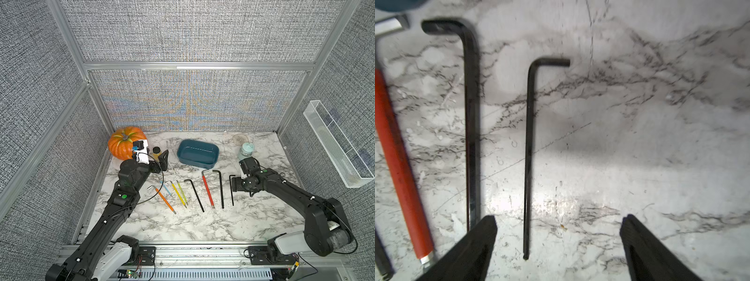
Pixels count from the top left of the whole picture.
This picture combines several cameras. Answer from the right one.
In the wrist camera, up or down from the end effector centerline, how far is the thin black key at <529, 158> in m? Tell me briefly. Around 0.003 m up, I think.
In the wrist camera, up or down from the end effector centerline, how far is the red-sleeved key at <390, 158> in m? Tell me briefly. Around 0.004 m up, I think.
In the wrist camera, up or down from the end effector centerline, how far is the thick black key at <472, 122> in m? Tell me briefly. Around 0.035 m up, I think.
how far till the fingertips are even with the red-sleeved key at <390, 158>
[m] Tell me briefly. Looks like 0.062 m.
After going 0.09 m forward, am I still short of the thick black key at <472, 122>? No.
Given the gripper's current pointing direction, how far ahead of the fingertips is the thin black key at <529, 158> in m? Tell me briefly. Roughly 0.065 m ahead of the tips.
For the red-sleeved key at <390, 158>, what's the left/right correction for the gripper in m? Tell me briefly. Roughly 0.163 m left.
